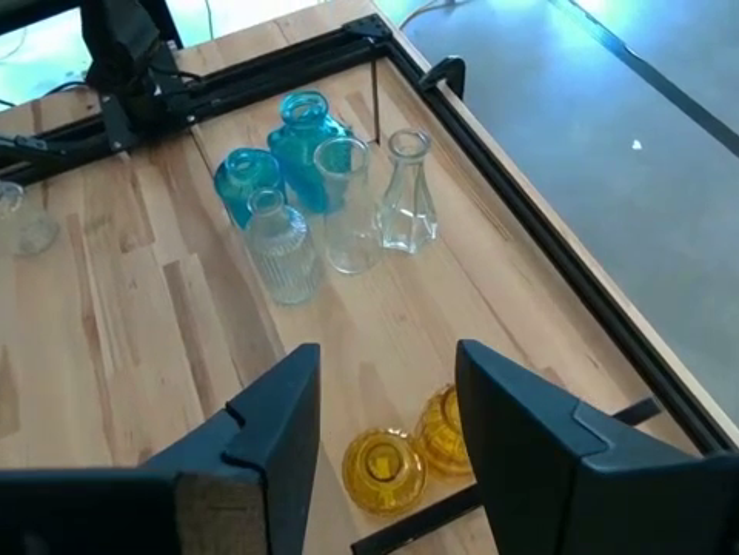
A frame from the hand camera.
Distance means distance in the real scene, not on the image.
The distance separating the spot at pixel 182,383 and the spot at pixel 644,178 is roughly 170.0 cm.
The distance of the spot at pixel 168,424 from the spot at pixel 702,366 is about 141.0 cm.
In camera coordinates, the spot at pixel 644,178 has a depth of 171.7 cm.
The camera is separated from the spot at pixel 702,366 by 137.8 cm.
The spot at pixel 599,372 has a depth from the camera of 50.1 cm.
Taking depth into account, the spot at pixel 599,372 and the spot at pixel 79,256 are 60.7 cm apart.
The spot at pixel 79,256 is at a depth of 60.1 cm.
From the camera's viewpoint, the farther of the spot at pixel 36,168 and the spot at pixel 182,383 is the spot at pixel 36,168.
